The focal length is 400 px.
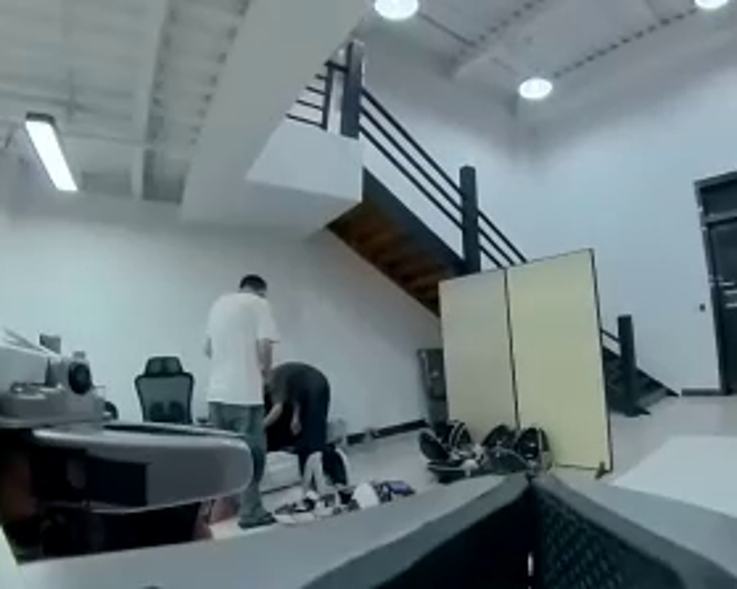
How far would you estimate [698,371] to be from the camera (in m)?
4.270

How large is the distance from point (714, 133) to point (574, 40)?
9.380 ft

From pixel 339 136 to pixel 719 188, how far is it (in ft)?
16.896

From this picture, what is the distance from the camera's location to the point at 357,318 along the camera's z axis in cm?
522.8

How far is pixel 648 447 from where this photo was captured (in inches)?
114.34

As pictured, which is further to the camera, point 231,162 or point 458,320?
point 458,320

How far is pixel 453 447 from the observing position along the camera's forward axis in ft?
11.452

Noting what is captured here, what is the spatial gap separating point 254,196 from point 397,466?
110.66 inches

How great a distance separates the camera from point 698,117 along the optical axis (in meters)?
4.181

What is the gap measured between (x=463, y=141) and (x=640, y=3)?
3.610 m

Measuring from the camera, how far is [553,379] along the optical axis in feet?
9.880

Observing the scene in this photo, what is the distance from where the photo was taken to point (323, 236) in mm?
5173

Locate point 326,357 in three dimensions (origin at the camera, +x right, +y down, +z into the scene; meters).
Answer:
(-0.511, 0.743, 4.935)

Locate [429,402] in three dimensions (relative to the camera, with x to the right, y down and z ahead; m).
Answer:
(0.785, 1.513, 5.497)

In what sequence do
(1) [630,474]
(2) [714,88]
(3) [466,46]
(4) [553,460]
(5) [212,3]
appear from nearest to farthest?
(1) [630,474] → (5) [212,3] → (4) [553,460] → (2) [714,88] → (3) [466,46]

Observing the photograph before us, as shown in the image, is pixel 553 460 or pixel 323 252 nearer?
pixel 553 460

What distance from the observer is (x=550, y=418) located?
302.2 cm

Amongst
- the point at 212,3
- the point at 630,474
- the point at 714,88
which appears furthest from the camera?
the point at 714,88

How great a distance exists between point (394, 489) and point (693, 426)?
11.516ft

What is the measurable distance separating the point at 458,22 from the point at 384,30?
1154 mm

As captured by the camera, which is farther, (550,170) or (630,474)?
(550,170)

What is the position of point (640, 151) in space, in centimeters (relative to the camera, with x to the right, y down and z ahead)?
(412.8, -235.6, 504.5)

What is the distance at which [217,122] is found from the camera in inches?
98.17
